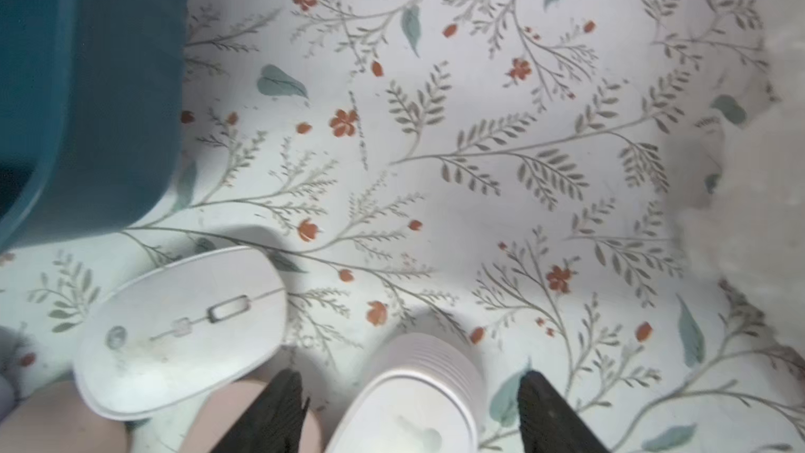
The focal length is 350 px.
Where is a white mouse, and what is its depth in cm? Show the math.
Location: (190, 324)
Endpoints: (154, 270), (203, 392)
Size in pixels = √((203 - 154)² + (392 - 270)²) = 131 px
Actual size ≈ 5.6 cm
Distance from the camera = focal length × actual size / size in pixels = 350 × 5.6 / 131 = 15.0 cm
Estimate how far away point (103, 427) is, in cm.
16.5
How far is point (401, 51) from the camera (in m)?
0.214
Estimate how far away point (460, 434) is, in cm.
14.5
